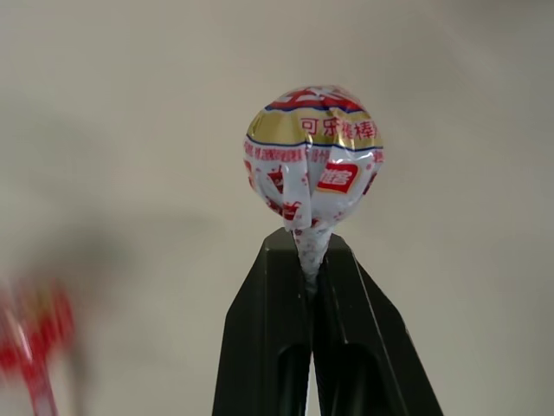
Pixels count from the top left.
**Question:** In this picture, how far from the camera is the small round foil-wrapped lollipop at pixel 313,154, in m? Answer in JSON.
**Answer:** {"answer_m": 0.066}

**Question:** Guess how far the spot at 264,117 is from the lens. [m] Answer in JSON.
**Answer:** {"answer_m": 0.072}

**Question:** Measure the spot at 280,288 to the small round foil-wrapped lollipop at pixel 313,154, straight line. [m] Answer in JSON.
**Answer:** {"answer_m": 0.026}

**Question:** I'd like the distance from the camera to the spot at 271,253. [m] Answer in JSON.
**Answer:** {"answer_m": 0.073}

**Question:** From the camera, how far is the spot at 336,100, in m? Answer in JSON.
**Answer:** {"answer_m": 0.071}

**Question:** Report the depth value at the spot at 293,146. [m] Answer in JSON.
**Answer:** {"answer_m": 0.067}

